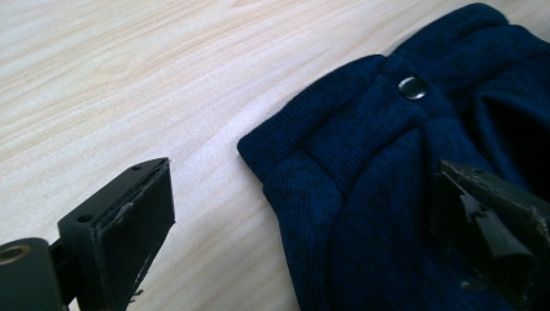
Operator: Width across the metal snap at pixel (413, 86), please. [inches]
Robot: 0.5 inches.
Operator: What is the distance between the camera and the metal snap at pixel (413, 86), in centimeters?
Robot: 12.9 centimeters.
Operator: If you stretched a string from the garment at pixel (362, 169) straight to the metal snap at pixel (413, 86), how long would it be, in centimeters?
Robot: 5.1 centimeters.
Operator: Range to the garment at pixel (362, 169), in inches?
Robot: 4.3 inches.
